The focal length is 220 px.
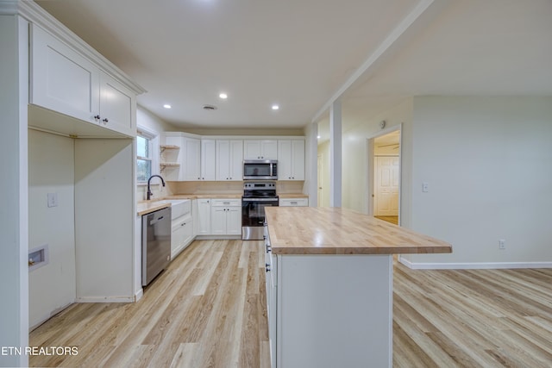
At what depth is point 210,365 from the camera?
144cm

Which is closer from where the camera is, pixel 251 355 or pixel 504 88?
pixel 251 355

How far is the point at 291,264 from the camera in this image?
3.76 feet

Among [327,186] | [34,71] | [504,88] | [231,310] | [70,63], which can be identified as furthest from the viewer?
[327,186]

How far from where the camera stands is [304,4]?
1.39m

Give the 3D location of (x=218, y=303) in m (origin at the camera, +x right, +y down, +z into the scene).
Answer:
(-0.57, 1.19, 2.15)

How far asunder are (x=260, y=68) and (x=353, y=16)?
3.31 feet

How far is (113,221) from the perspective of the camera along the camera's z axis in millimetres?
2135

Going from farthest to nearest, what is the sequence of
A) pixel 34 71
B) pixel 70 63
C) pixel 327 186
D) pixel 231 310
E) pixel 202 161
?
1. pixel 327 186
2. pixel 202 161
3. pixel 231 310
4. pixel 70 63
5. pixel 34 71

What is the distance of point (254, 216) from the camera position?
4266 millimetres

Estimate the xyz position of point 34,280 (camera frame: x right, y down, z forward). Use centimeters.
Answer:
(-196, 79, 176)

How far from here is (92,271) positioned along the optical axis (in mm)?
2146

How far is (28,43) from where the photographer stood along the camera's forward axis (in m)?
1.15

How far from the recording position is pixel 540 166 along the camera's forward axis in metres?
2.96

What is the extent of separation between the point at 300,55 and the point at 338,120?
121 cm

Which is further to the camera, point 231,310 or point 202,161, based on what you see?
point 202,161

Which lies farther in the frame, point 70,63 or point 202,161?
point 202,161

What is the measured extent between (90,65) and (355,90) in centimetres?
266

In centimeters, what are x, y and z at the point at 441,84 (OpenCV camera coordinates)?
(193, -117, 254)

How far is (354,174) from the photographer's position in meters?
4.82

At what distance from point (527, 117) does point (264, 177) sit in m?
4.08

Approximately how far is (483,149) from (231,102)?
3.57m

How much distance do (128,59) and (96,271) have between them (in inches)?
82.3
